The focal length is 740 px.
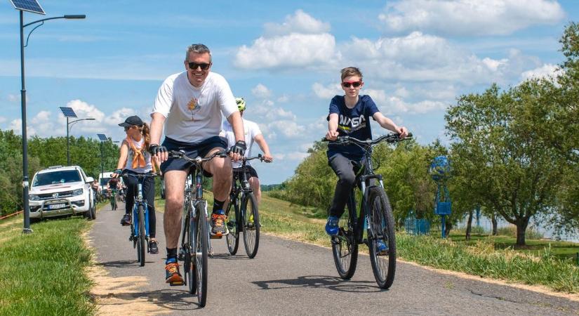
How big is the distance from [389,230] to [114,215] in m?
24.4

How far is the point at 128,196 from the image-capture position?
10.1 metres

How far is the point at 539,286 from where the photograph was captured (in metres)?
6.49

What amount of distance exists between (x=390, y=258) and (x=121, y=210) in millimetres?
34818

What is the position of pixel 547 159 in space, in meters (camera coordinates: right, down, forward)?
(16.69, 0.07, 48.19)

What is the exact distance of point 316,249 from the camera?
10.2 m

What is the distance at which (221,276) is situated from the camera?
25.0 feet

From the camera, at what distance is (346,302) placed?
19.0 ft

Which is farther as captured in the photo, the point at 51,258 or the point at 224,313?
the point at 51,258

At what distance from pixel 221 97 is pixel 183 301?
5.65 feet

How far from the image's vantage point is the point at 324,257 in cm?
915

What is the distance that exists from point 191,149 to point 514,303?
9.39ft

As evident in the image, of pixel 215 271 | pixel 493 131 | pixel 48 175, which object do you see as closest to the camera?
pixel 215 271

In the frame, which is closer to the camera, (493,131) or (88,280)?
(88,280)

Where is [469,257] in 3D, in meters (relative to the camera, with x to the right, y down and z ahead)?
(1.90, 1.05, 7.84)

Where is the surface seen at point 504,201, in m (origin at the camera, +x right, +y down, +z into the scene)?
(14.42, 2.90, 49.94)

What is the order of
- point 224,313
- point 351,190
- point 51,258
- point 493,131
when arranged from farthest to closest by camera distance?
point 493,131 → point 51,258 → point 351,190 → point 224,313

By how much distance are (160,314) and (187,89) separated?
184cm

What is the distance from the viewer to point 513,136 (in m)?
49.6

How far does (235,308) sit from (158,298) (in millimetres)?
982

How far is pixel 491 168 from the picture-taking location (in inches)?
1927

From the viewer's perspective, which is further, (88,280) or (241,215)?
(241,215)

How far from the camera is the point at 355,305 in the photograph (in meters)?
5.61
